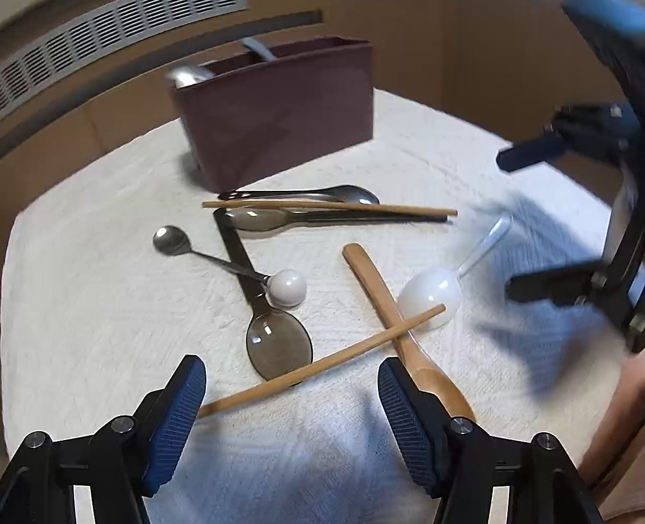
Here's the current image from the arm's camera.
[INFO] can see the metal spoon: yes
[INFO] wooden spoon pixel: x=378, y=292
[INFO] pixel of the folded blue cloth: not found
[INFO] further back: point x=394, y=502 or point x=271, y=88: point x=271, y=88
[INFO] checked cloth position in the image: checked cloth not visible
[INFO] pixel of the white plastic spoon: x=440, y=288
